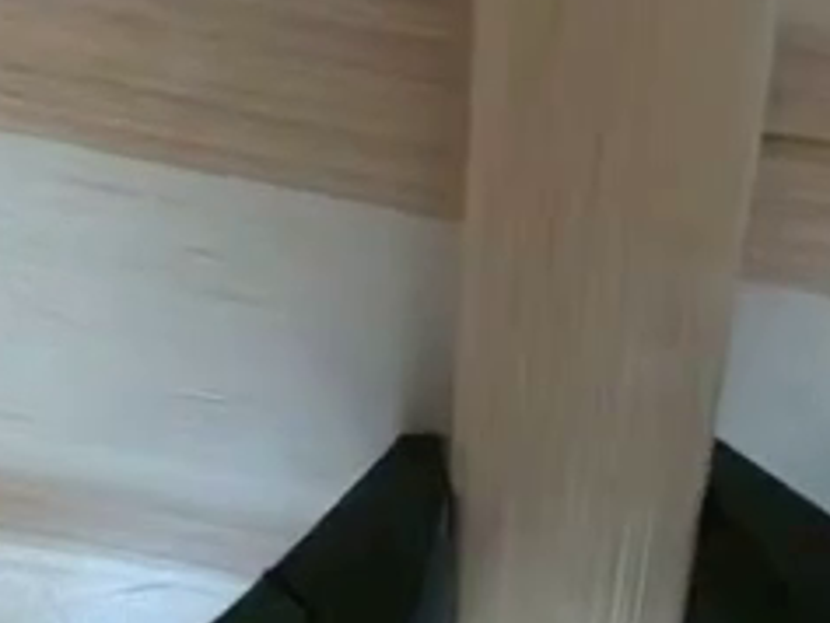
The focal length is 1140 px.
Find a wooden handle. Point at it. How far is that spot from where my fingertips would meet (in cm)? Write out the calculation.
Where the fingertips would meet: pixel (563, 486), depth ~ 10.9 cm
Wooden handle: pixel (611, 183), depth ~ 8.6 cm
Forward = object depth - fingertip depth = 8.6 - 10.9 = -2.3 cm
Right of the fingertips ~ 0.1 cm
Down from the fingertips ~ -2.7 cm
Total distance = sqrt(forward**2 + right**2 + down**2) = sqrt((-2.3)**2 + 0.1**2 + (-2.7)**2) = 3.5 cm
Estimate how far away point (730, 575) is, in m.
0.081
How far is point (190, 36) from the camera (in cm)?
8.8
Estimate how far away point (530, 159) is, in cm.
8.6
